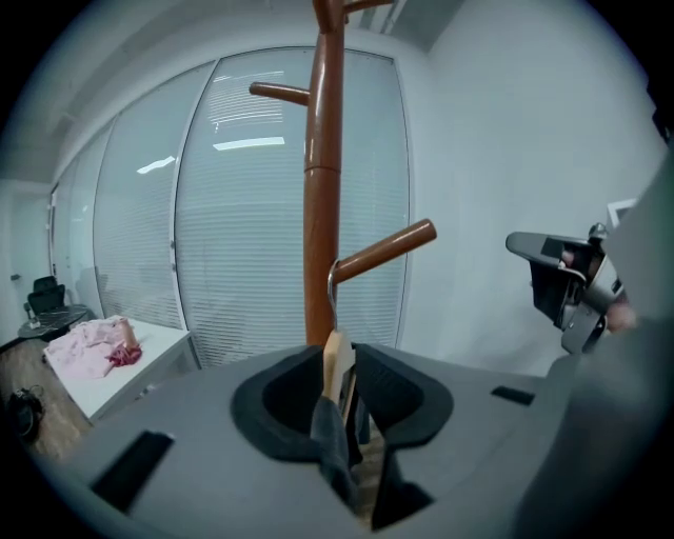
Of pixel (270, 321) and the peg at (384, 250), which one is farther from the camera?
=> pixel (270, 321)
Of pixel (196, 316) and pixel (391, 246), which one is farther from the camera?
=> pixel (196, 316)
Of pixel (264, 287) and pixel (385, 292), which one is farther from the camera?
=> pixel (385, 292)
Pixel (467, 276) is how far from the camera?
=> 598 mm
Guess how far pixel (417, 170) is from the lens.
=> 628 mm
